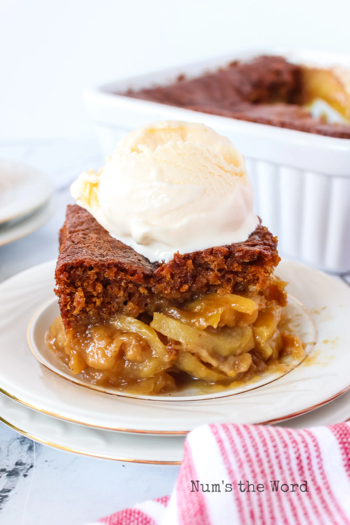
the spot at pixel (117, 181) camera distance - 32 cm
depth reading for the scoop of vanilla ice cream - 31 cm
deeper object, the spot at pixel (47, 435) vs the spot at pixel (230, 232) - The spot at pixel (230, 232)
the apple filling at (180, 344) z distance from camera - 31 cm
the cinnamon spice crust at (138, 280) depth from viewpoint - 30 cm
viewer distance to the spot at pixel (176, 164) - 32 cm
